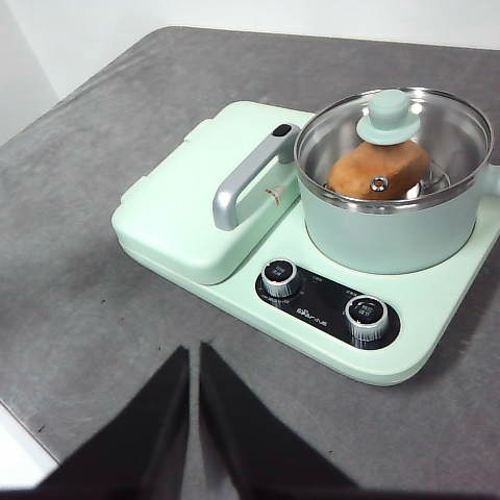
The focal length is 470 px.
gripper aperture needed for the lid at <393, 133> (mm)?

99 mm

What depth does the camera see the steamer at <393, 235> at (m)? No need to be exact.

0.38 m

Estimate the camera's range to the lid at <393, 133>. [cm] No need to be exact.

38 cm

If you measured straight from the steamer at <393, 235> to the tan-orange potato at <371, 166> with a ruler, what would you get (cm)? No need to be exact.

6 cm

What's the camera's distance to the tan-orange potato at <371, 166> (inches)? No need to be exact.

16 in

